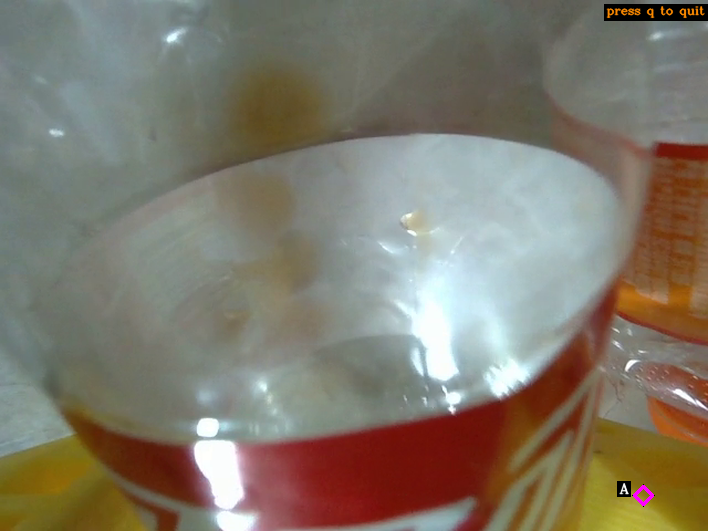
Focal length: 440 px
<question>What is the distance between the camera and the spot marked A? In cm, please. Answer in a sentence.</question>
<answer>I'd estimate 5.9 cm.</answer>
